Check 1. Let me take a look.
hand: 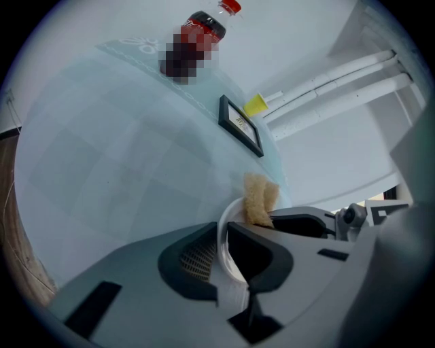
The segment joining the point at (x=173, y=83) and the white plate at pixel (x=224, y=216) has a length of 21.7 centimetres.
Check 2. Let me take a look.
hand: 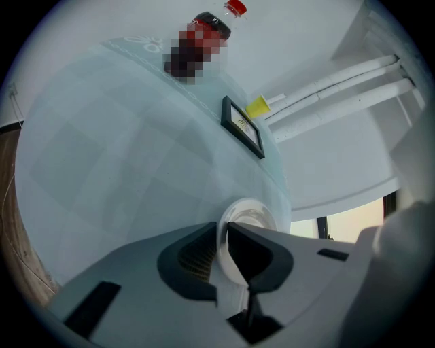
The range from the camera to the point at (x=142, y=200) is 6.8 centimetres.
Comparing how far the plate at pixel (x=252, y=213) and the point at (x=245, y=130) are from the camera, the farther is the point at (x=245, y=130).
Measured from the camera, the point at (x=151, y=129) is 8.9 centimetres away.
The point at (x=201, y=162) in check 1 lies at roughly 12.4 centimetres from the camera.
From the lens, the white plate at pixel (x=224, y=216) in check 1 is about 11.6 centimetres away.
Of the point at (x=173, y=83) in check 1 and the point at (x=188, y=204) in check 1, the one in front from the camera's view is the point at (x=188, y=204) in check 1.
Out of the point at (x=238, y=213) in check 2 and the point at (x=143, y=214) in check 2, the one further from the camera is the point at (x=238, y=213) in check 2.
